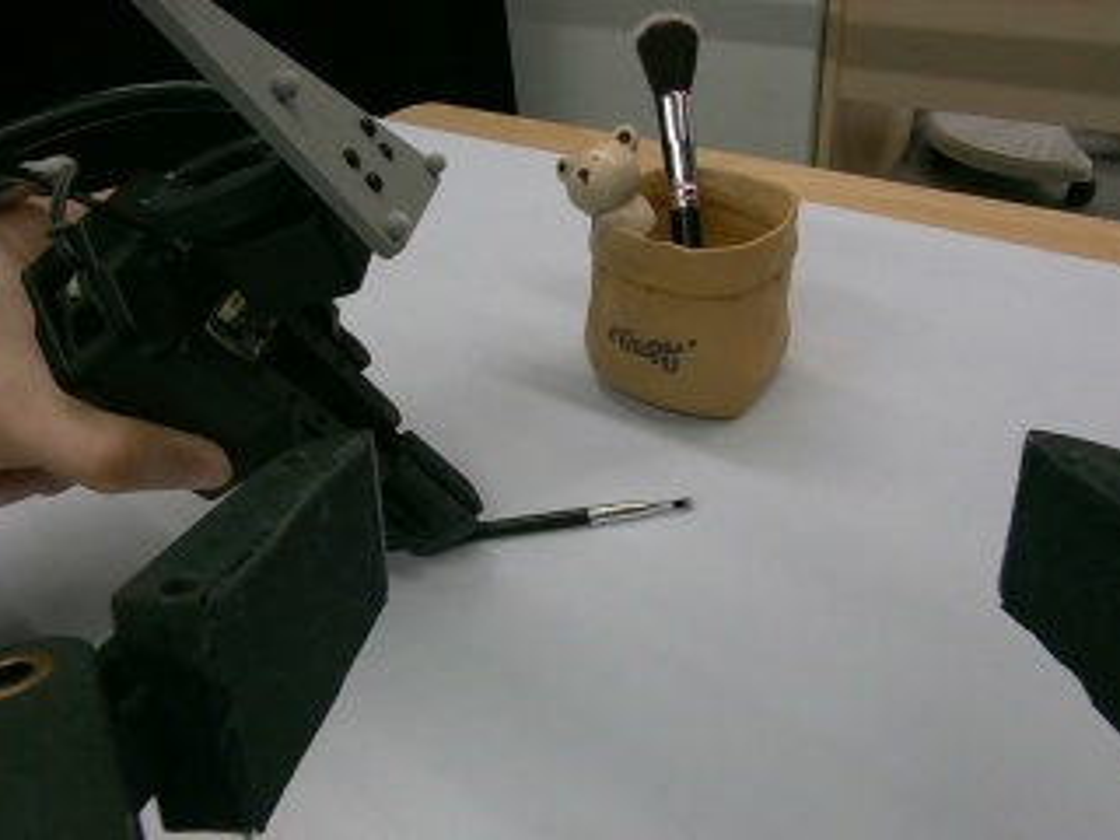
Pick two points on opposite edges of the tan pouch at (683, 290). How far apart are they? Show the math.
Real size ~ 7.2 cm
Edges: (593, 283), (785, 299)
Apparent size = sqrt((785 - 593)**2 + (299 - 283)**2) = 193 px
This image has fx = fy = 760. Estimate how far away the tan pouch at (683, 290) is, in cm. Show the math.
Distance = focal length * real size / apparent size = 760 * 7.2 / 193 = 28.4 cm
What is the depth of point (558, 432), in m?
0.307
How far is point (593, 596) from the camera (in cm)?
24.3
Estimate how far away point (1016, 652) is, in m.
0.217
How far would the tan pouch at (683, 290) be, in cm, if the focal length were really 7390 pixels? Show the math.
Distance = focal length * real size / apparent size = 7390 * 7.2 / 193 = 275.7 cm
